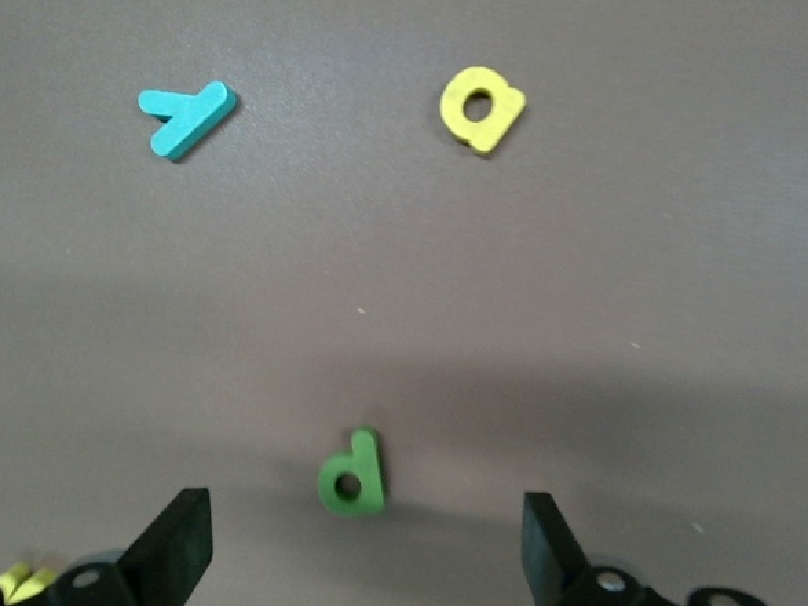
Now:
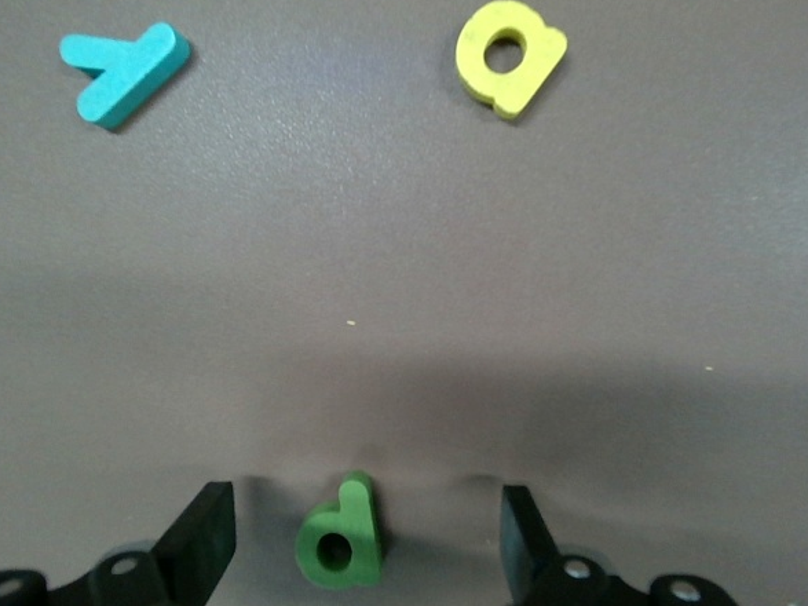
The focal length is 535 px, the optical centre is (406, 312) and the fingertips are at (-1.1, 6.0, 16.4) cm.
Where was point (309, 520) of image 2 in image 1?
[328, 462]
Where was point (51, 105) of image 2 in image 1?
[129, 142]
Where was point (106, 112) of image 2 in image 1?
[173, 148]
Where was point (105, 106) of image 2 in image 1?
[172, 144]
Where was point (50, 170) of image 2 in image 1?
[126, 191]
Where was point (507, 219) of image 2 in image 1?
[482, 232]
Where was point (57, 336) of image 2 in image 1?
[129, 321]
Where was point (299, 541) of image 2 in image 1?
[320, 478]
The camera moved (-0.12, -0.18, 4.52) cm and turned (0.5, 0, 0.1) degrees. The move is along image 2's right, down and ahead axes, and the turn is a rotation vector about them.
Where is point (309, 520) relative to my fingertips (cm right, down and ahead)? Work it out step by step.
Same point in image 1: (328, 462)
Lens distortion: small
Without the rotation = (328, 462) rotated by (-0.5, 0, -0.1) degrees = (328, 467)
Shift in y = 467 − 520 = -53 px
Pixels from centre = 467 − 312 = 155 px
Depth = (focal length × move down − pixels from centre × move ahead) / shift = (535 × (-0.18) − 155 × 4.52) / (-53) = (-96.3 − 700.6) / (-53) = -796.9 / (-53) = 15.0 cm
Right of the camera = (x − centre x) × depth / focal length = (309 − 406) × 15.0 / 535 = -2.7 cm
Down from the camera = (y − centre y) × depth / focal length = (520 − 312) × 15.0 / 535 = 5.8 cm
Offset = (right, down, depth) − fingertips = (-2.7, 5.8, 15.0) − (-1.1, 6.0, 16.4) = (-1.6, -0.2, -1.4) cm
Between the fingers? yes
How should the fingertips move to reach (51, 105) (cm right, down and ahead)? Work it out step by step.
Same point in image 1: (129, 142)
Lens distortion: small
Without the rotation = (129, 142) rotated by (-0.5, 0, -0.1) degrees = (129, 148)
Shift in x = 129 − 51 = 78 px
Pixels from centre = 129 − 406 = -277 px
Depth = (focal length × move right − pixels from centre × move ahead) / shift = (535 × (-0.12) − (-277) × 4.52) / 78 = (-64.2 − (-1252.04)) / 78 = 1187.84 / 78 = 15.2 cm
Right of the camera ≈ -10.2 cm
Down from the camera ≈ -6.0 cm
Offset = (right, down, depth) − fingertips = (-10.2, -6.0, 15.2) − (-1.1, 6.0, 16.4) = (-9.1, -12.0, -1.2) cm
Between the fingers? no
